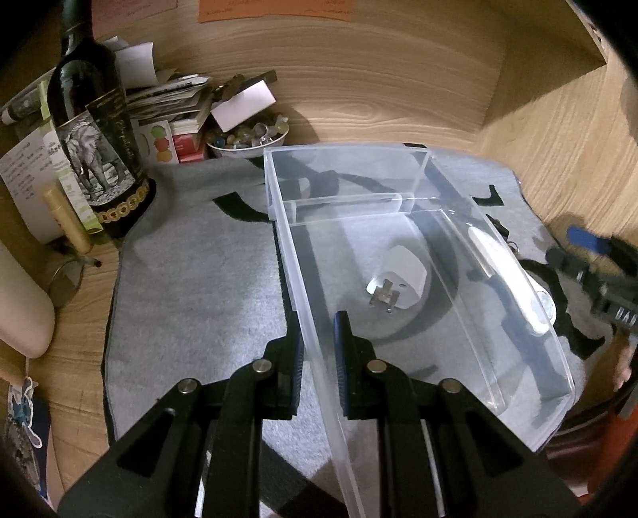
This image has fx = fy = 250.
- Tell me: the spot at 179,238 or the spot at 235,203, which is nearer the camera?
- the spot at 179,238
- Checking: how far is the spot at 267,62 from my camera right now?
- 247 millimetres
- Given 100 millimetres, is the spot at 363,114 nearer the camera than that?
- no
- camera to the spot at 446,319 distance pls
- 184 millimetres
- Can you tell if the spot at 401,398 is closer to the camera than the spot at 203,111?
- yes
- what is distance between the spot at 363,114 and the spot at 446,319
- 326 millimetres
